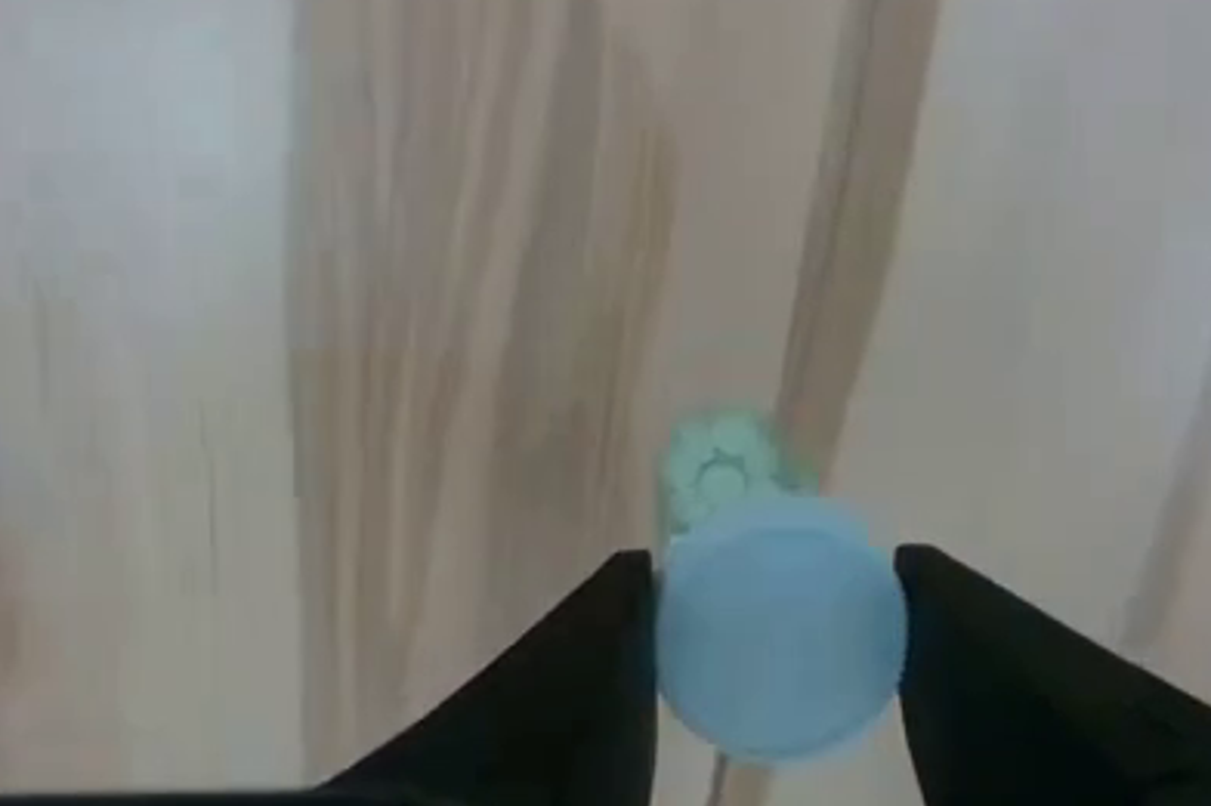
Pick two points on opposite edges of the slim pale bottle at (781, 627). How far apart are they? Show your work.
True span ≈ 2.9 cm
Edges: (781, 495), (781, 761)
Apparent span = 761 − 495 = 266 px
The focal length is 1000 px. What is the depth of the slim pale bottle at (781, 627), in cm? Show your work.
Distance from the camera = focal length × true span ÷ apparent span = 1000 × 2.9 ÷ 266 = 10.9 cm
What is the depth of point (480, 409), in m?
0.172
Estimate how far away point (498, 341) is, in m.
0.170
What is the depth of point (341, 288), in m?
0.165
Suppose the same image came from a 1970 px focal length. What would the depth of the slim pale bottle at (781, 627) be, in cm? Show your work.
Distance from the camera = focal length × true span ÷ apparent span = 1970 × 2.9 ÷ 266 = 21.5 cm
